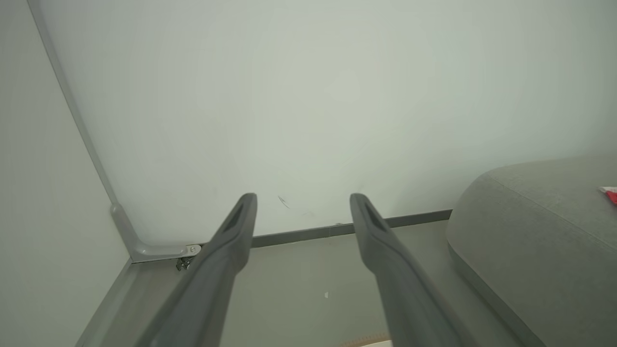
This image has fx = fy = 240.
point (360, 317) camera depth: 575 millimetres
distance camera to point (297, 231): 811 millimetres
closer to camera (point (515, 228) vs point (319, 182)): Point (515, 228)
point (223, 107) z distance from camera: 599 millimetres
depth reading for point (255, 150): 663 millimetres
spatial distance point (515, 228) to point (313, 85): 549 millimetres
